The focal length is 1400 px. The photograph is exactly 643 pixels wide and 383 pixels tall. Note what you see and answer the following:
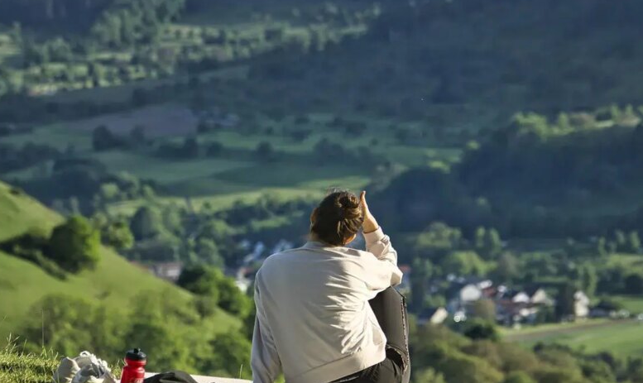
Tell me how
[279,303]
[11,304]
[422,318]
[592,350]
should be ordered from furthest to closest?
1. [422,318]
2. [592,350]
3. [11,304]
4. [279,303]

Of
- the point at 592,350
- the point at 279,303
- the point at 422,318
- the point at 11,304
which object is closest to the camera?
the point at 279,303

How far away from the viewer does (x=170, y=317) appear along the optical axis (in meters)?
48.4

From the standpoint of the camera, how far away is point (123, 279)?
2124 inches

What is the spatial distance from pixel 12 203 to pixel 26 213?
992 millimetres

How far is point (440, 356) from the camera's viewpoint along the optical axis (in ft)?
162

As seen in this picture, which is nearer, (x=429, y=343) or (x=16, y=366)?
(x=16, y=366)

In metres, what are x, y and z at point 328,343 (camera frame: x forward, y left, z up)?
(5.01, -0.02, -0.54)

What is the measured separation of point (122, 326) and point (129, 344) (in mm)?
2463

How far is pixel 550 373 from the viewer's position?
172 feet

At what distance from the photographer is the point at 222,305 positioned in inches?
2106

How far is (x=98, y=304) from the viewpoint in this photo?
48.2m

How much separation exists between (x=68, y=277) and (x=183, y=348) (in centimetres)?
756

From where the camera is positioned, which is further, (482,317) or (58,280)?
(482,317)

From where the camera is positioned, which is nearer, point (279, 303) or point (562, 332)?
point (279, 303)

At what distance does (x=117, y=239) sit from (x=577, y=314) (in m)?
26.1

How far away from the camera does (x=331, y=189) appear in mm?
5094

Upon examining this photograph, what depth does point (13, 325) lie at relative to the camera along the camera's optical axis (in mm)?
36142

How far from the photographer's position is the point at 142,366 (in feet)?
17.1

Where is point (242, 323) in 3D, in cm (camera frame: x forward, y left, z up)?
(4948, 277, -467)

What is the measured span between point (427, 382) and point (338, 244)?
4006cm

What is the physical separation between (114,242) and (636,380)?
76.5ft

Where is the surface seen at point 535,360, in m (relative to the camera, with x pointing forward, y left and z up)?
(55.28, -8.42, -6.65)
